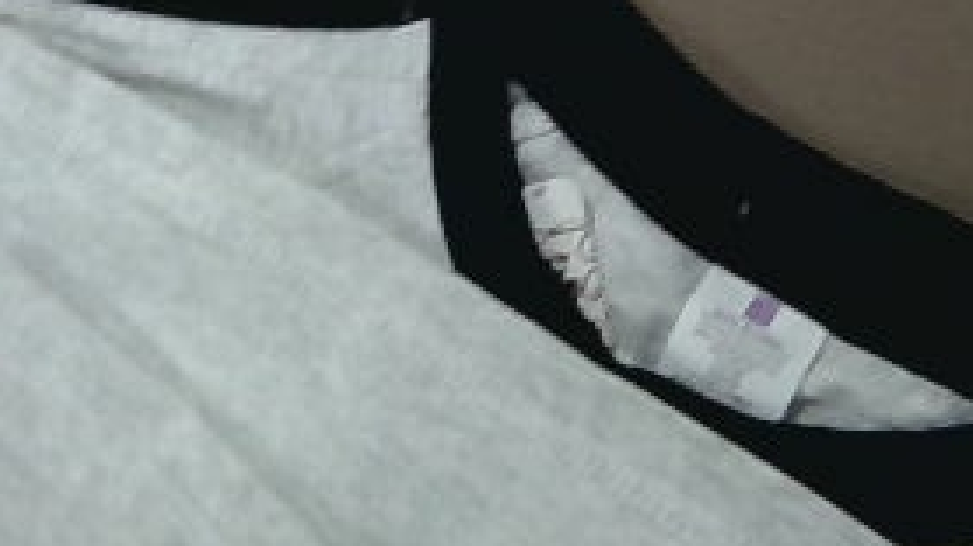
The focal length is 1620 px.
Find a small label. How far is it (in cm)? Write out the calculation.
Location: (736, 348)
Endpoints: (683, 315), (804, 379)
Size in pixels = √((804 - 683)² + (379 - 315)²) = 137 px
Actual size ≈ 2.5 cm
Depth = focal length × actual size / size in pixels = 1620 × 2.5 / 137 = 29.6 cm
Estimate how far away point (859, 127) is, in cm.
29.9
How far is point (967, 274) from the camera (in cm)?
28.2
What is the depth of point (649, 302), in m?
0.31
